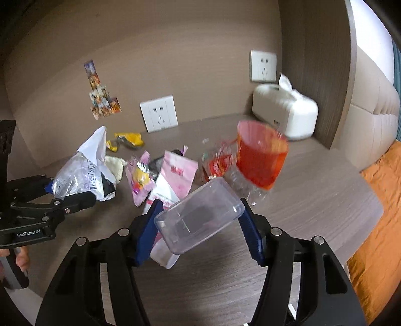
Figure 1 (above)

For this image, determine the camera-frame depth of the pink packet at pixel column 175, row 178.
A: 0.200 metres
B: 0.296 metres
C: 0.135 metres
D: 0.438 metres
A
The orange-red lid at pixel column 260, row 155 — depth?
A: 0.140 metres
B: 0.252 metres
A
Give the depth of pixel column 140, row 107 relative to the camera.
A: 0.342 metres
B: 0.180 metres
A
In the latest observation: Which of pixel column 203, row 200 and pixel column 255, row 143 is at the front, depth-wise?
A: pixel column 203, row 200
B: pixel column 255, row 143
A
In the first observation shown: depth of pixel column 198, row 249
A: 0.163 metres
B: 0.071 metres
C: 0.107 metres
A
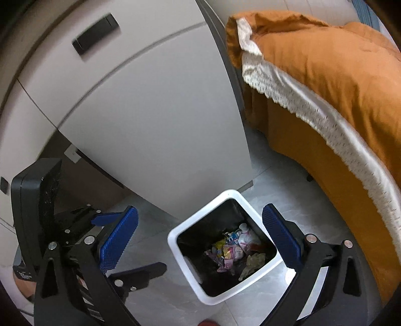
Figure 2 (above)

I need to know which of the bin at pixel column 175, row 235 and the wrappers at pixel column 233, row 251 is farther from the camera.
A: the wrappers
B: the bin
A
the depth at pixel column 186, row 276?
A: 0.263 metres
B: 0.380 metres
A
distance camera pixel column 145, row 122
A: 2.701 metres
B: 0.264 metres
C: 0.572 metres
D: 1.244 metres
B
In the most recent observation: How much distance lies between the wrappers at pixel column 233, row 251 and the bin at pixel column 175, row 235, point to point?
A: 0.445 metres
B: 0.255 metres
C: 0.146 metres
B
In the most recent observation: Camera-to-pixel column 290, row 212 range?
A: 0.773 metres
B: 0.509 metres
B
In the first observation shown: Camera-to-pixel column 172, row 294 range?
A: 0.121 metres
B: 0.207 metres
A
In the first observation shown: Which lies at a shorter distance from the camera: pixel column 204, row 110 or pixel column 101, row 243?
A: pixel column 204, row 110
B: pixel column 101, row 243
B
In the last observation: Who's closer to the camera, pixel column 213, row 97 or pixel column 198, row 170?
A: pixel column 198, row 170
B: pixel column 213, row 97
B
